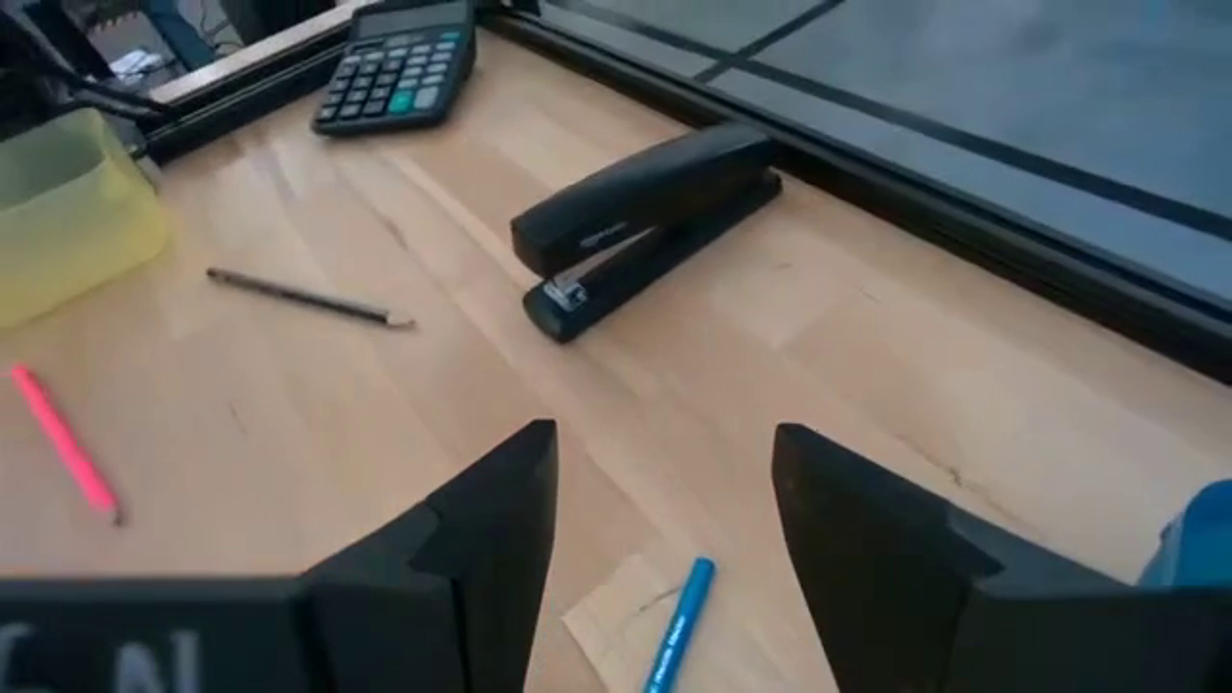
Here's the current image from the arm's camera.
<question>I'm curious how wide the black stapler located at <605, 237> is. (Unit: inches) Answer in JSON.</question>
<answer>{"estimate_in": 2.4}</answer>
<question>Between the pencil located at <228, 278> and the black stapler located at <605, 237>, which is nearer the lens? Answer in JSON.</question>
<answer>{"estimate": "black stapler"}</answer>
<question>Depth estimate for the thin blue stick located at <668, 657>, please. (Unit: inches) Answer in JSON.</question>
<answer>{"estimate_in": 7.9}</answer>
